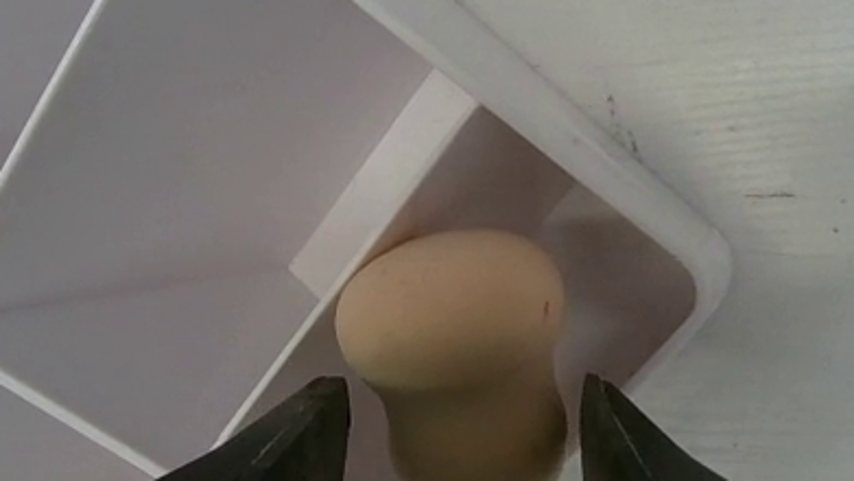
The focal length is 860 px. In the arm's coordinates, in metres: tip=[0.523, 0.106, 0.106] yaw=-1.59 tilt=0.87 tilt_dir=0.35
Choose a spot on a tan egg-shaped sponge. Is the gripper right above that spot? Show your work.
Tan egg-shaped sponge: pixel (446, 324)
Spot straight below the gripper: (462, 400)
Error right in the image ≈ 0.003 m
Error up in the image ≈ 0.014 m
Image right, in the arm's axes = (cos(yaw), sin(yaw)) = (cos(-1.59), sin(-1.59)) = (-0.019, -1.000)
Image up, in the arm's axes = (-sin(yaw), cos(yaw)) = (1.000, -0.019)
Move = error right × image right + error up × image up = 0.003 × (-0.019, -1.000) + 0.014 × (1.000, -0.019) = (0.014, -0.003) m
Goal = tip + move = (0.523, 0.106) + (0.014, -0.003) = (0.537, 0.103) m
Distance to move = √(0.014² + (-0.003)²) = 0.014 m
Lined up (within 0.02 m)? 0.014 < 0.02, so yes
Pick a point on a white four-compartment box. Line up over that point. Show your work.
White four-compartment box: pixel (127, 97)
Spot straight below the gripper: (462, 400)
Error right in the image ≈ -0.056 m
Error up in the image ≈ 0.052 m
Image right, in the arm's axes = (cos(yaw), sin(yaw)) = (cos(-1.59), sin(-1.59)) = (-0.019, -1.000)
Image up, in the arm's axes = (-sin(yaw), cos(yaw)) = (1.000, -0.019)
Move = error right × image right + error up × image up = -0.056 × (-0.019, -1.000) + 0.052 × (1.000, -0.019) = (0.053, 0.055) m
Goal = tip + move = (0.523, 0.106) + (0.053, 0.055) = (0.576, 0.161) m
Distance to move = √(0.053² + 0.055²) = 0.076 m
Lined up before the move (within 0.02 m)? 0.076 ≥ 0.02, so no
